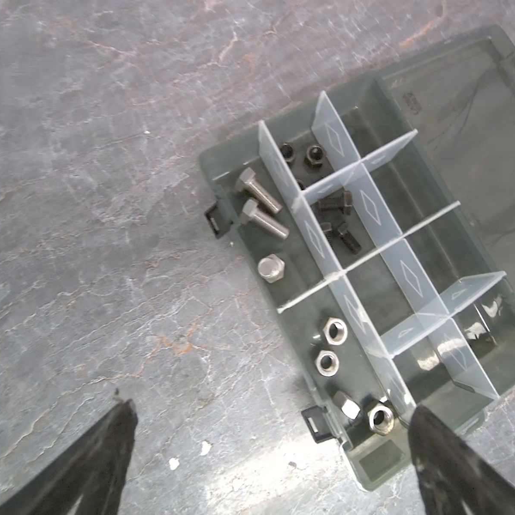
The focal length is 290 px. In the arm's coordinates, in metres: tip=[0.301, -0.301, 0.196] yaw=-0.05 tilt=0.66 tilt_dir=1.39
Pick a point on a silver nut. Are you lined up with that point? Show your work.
Silver nut: pixel (335, 329)
Where the gripper would land, going straight down: (249, 348)
Offset right in the image ~ 0.084 m
Offset up in the image ~ 0.016 m
Image right, in the arm's axes = (cos(yaw), sin(yaw)) = (cos(-0.05), sin(-0.05)) = (0.999, -0.050)
Image up, in the arm's axes = (-sin(yaw), cos(yaw)) = (0.050, 0.999)
Move = offset right * image right + offset up * image up = 0.084 * (0.999, -0.050) + 0.016 * (0.050, 0.999) = (0.085, 0.012) m
Target = tip + move = (0.301, -0.301) + (0.085, 0.012) = (0.386, -0.289) m
Length of the move = sqrt(0.085**2 + 0.012**2) = 0.086 m
Lined up (within 0.02 m)? 0.086 >= 0.02, so no
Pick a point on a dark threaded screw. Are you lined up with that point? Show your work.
Dark threaded screw: pixel (340, 231)
Where the gripper would land, going straight down: (249, 348)
Offset right in the image ~ 0.090 m
Offset up in the image ~ 0.107 m
Image right, in the arm's axes = (cos(yaw), sin(yaw)) = (cos(-0.05), sin(-0.05)) = (0.999, -0.050)
Image up, in the arm's axes = (-sin(yaw), cos(yaw)) = (0.050, 0.999)
Move = offset right * image right + offset up * image up = 0.090 * (0.999, -0.050) + 0.107 * (0.050, 0.999) = (0.095, 0.102) m
Target = tip + move = (0.301, -0.301) + (0.095, 0.102) = (0.396, -0.199) m
Length of the move = sqrt(0.095**2 + 0.102**2) = 0.139 m
Lined up (within 0.02 m)? 0.139 >= 0.02, so no
